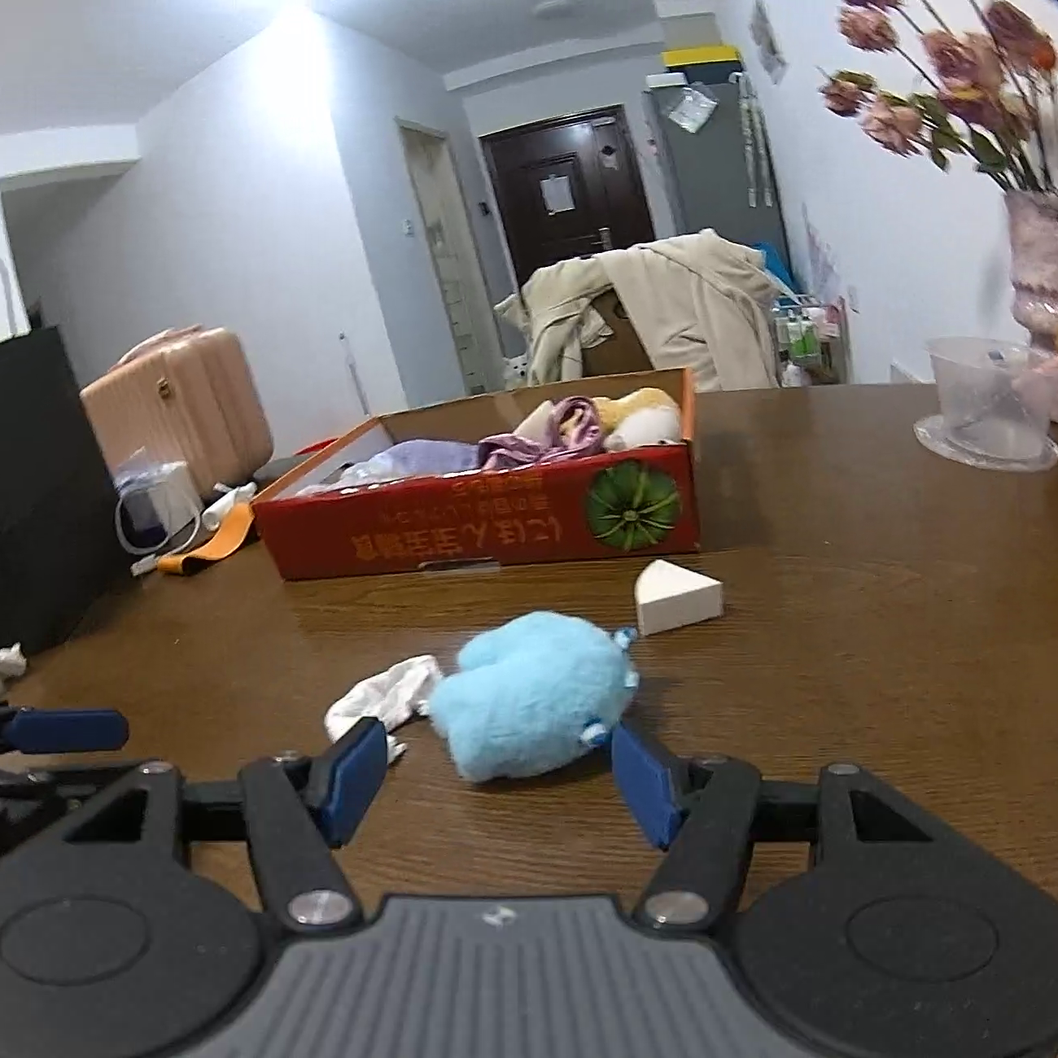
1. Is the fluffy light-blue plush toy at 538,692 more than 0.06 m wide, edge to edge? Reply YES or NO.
YES
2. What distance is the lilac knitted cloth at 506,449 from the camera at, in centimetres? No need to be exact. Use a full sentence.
Seen from the camera, the lilac knitted cloth at 506,449 lies at a depth of 49 cm.
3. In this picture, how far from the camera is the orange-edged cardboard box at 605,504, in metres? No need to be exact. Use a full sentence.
The distance from the camera to the orange-edged cardboard box at 605,504 is 0.35 m.
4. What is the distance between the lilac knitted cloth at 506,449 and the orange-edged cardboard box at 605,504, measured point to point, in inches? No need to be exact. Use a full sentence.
In the real scene, the lilac knitted cloth at 506,449 and the orange-edged cardboard box at 605,504 are separated by 6 in, point to point.
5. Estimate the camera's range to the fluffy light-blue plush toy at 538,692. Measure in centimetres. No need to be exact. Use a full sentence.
The fluffy light-blue plush toy at 538,692 has a depth from the camera of 23 cm.
